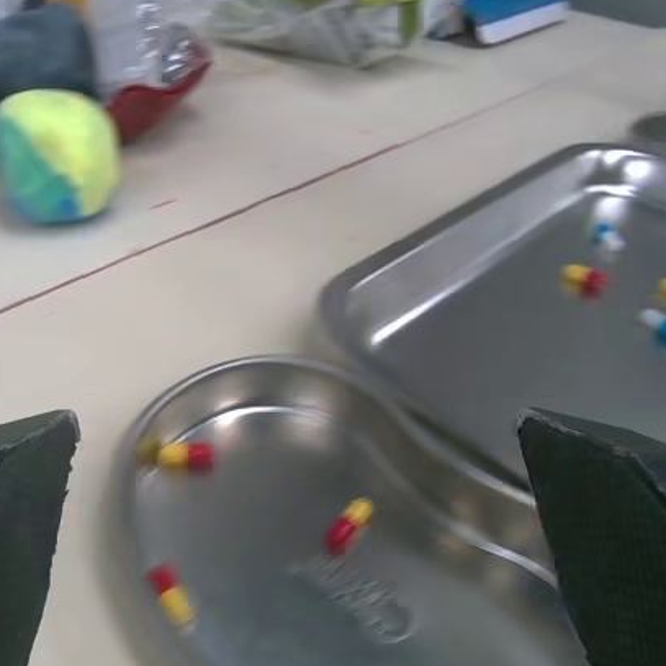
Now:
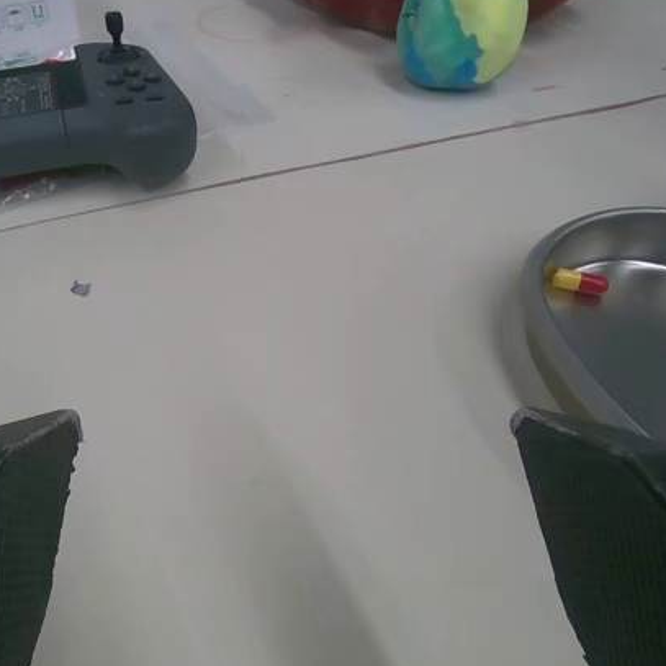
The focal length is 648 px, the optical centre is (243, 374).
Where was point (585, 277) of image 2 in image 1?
[190, 446]
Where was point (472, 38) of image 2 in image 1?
[61, 178]
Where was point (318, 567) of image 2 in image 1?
out of view
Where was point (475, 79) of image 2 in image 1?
[81, 213]
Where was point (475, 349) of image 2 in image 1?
[62, 586]
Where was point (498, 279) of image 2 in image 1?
[95, 472]
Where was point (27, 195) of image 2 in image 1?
out of view
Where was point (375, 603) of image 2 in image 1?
out of view
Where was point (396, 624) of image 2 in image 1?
out of view
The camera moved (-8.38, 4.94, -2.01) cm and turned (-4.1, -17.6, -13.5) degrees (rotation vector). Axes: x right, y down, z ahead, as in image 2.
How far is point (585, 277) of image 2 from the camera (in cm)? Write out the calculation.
Same point in image 1: (190, 446)
Lens distortion: small
With the camera's turn undone = (190, 446) rotated by (4.1, 17.6, 13.5) degrees = (379, 410)
Disparity in x = 379 - 585 = -206 px
Pixels from centre = 379 - 243 = 136 px
Depth = (focal length × move right - pixels from centre × move ahead) / disparity = (648 × (-8.38) - 136 × (-2.01)) / (-206) = (-5430.24 - (-273.36)) / (-206) = -5156.88 / (-206) = 25.0 cm
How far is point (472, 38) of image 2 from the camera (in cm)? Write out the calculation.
Same point in image 1: (61, 178)
Lens distortion: small
With the camera's turn undone = (61, 178) rotated by (4.1, 17.6, 13.5) degrees = (317, 118)
Disparity in x = 317 - 472 = -155 px
Pixels from centre = 317 - 243 = 74 px
Depth = (focal length × move right - pixels from centre × move ahead) / disparity = (648 × (-8.38) - 74 × (-2.01)) / (-155) = (-5430.24 - (-148.74)) / (-155) = -5281.5 / (-155) = 34.1 cm
